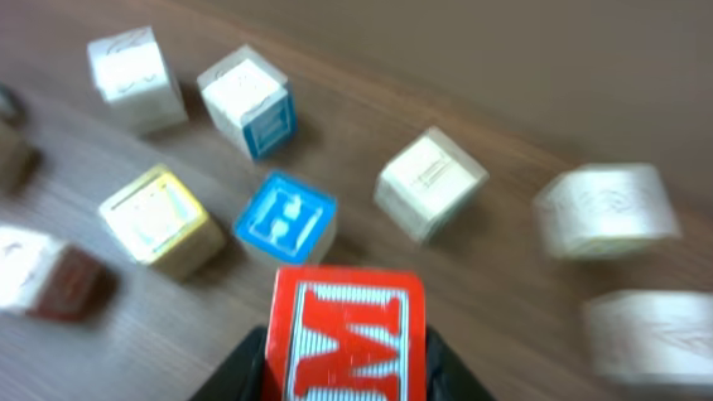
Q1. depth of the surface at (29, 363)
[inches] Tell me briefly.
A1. 6.6 inches or so.

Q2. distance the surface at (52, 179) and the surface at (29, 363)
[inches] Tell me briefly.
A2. Around 3.5 inches, point to point.

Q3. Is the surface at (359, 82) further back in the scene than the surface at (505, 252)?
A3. yes

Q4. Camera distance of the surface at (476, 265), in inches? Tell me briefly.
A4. Close to 7.7 inches.

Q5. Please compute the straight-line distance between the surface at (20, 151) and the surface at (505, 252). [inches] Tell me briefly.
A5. That's roughly 9.7 inches.

